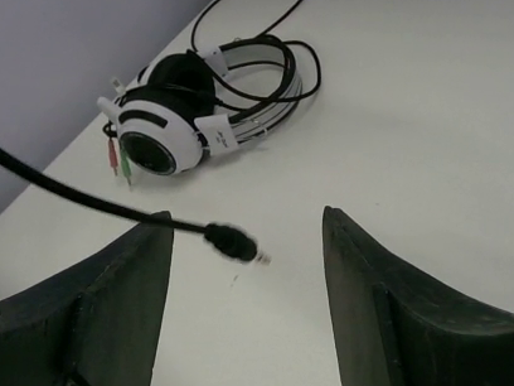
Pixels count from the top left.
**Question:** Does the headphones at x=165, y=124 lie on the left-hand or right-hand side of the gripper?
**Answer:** Should be left.

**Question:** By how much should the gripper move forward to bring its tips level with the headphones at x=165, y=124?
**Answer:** 26.0 cm ahead.

